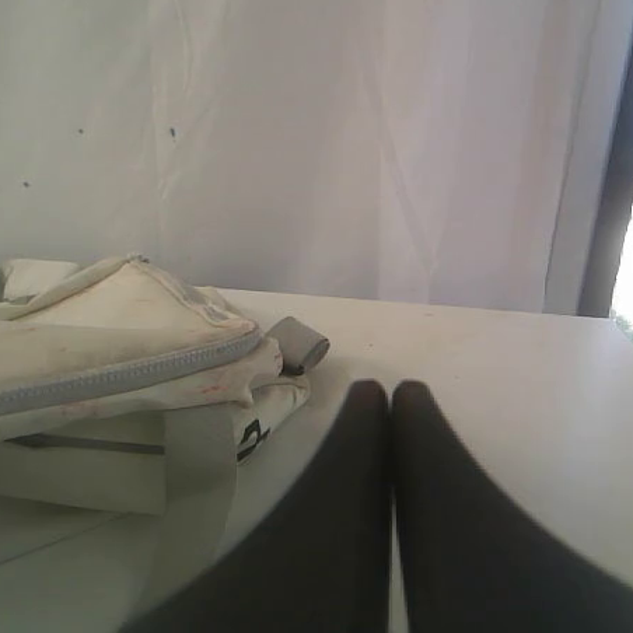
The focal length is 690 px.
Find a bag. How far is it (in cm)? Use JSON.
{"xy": [108, 387], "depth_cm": 37.6}
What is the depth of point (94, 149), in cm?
74.5
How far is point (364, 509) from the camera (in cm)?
7.9
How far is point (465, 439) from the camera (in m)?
0.534
